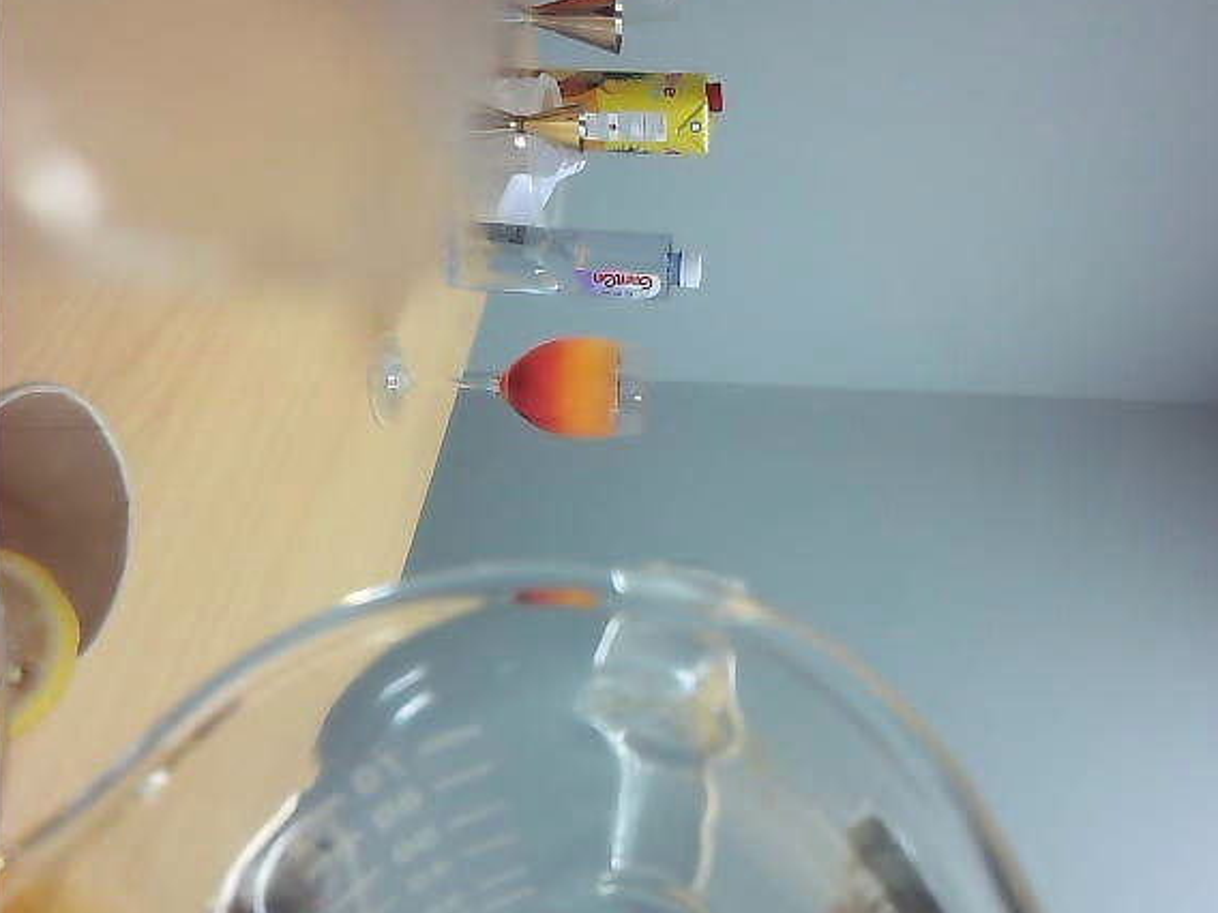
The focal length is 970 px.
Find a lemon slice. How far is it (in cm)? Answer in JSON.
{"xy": [35, 614], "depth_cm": 23.3}
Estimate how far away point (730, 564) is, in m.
2.178
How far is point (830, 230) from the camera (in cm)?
223.4
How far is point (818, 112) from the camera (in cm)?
202.1
